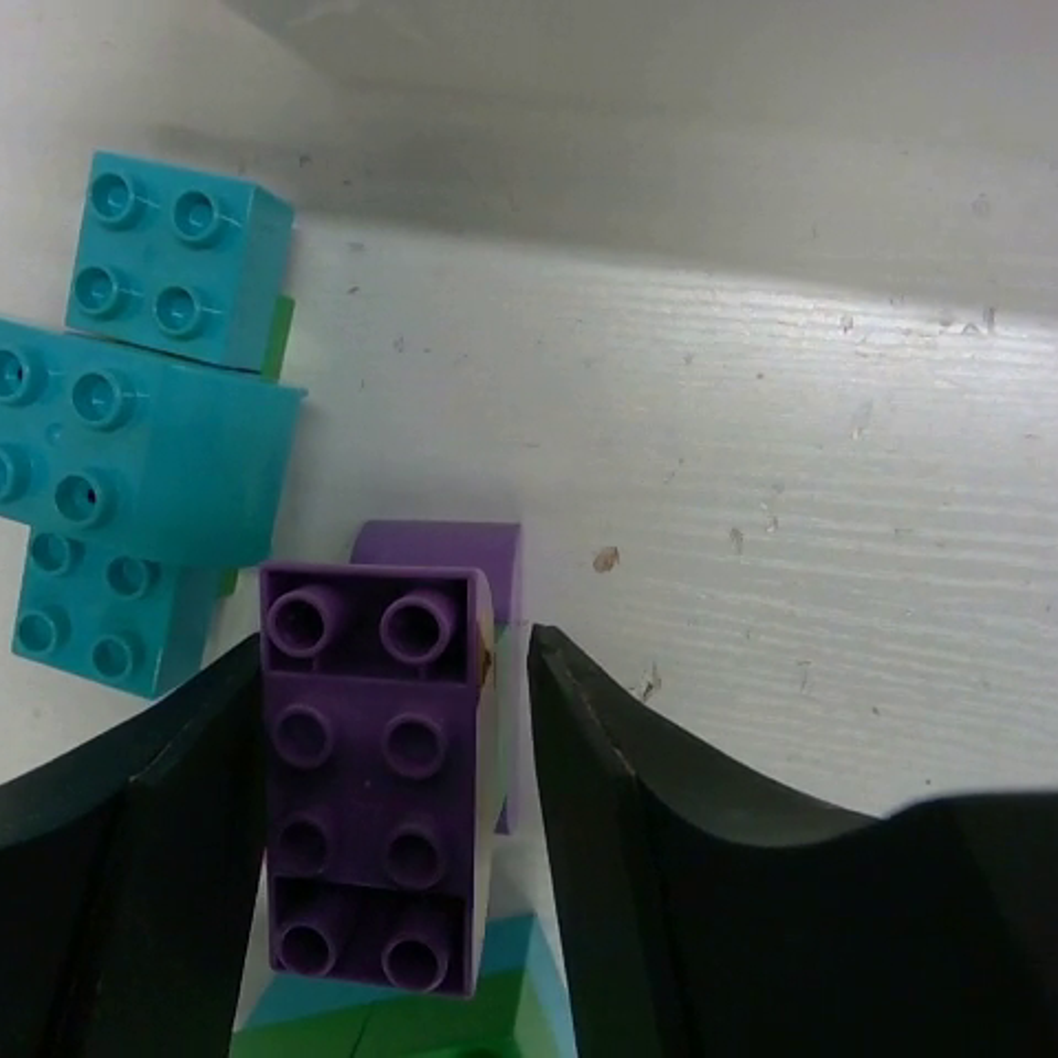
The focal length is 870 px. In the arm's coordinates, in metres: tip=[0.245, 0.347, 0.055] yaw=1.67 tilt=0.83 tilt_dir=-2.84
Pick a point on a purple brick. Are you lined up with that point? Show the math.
Purple brick: at (375, 651)
Where the gripper would land, going straight down: (405, 647)
Offset right in the picture ≈ 0.003 m
Offset up in the picture ≈ 0.005 m
Picture right, in the arm's axes = (cos(yaw), sin(yaw)) = (cos(1.67), sin(1.67)) = (-0.099, 0.995)
Picture up, in the arm's axes = (-sin(yaw), cos(yaw)) = (-0.995, -0.099)
Move = offset right · picture right + offset up · picture up = 0.003 · (-0.099, 0.995) + 0.005 · (-0.995, -0.099) = (-0.005, 0.002) m
New position = tip + move = (0.245, 0.347) + (-0.005, 0.002) = (0.240, 0.349) m
Distance to move = √((-0.005)² + 0.002²) = 0.005 m
Lined up (within 0.02 m)? 0.005 < 0.02, so yes
